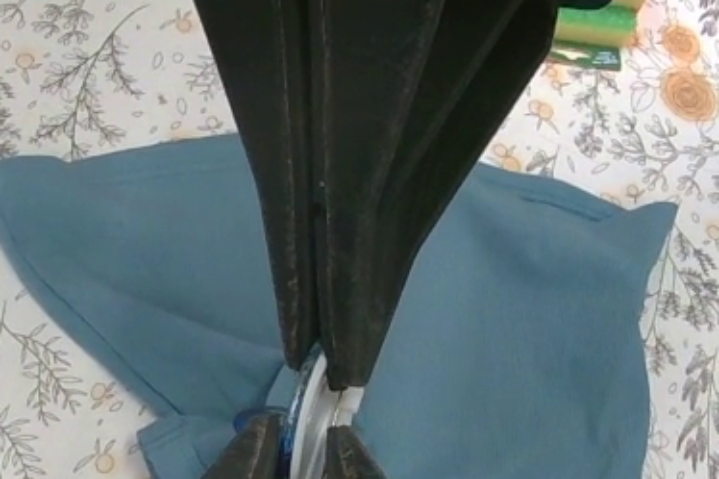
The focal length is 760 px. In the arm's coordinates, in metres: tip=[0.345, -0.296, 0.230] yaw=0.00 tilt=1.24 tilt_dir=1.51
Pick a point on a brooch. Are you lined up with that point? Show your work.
Brooch: pixel (310, 428)
Spot straight below the gripper: (300, 438)
Error right in the image: about 0.000 m
Error up in the image: about -0.001 m
Image right, in the arm's axes = (cos(yaw), sin(yaw)) = (cos(0.00), sin(0.00)) = (1.000, 0.000)
Image up, in the arm's axes = (-sin(yaw), cos(yaw)) = (0.000, 1.000)
Move = error right * image right + error up * image up = 0.000 * (1.000, 0.000) + (-0.001) * (0.000, 1.000) = (0.000, -0.001) m
New position = tip + move = (0.345, -0.296) + (0.000, -0.001) = (0.345, -0.297) m
Distance to move = sqrt(0.000^2 + (-0.001)^2) = 0.001 m
Lined up (within 0.02 m)? 0.001 < 0.02, so yes
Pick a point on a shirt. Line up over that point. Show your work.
Shirt: pixel (535, 341)
Spot straight below the gripper: (300, 438)
Error right in the image: about 0.154 m
Error up in the image: about 0.105 m
Image right, in the arm's axes = (cos(yaw), sin(yaw)) = (cos(0.00), sin(0.00)) = (1.000, 0.000)
Image up, in the arm's axes = (-sin(yaw), cos(yaw)) = (0.000, 1.000)
Move = error right * image right + error up * image up = 0.154 * (1.000, 0.000) + 0.105 * (0.000, 1.000) = (0.154, 0.105) m
New position = tip + move = (0.345, -0.296) + (0.154, 0.105) = (0.499, -0.191) m
Distance to move = sqrt(0.154^2 + 0.105^2) = 0.186 m
Lined up before the move (within 0.02 m)? 0.186 >= 0.02, so no
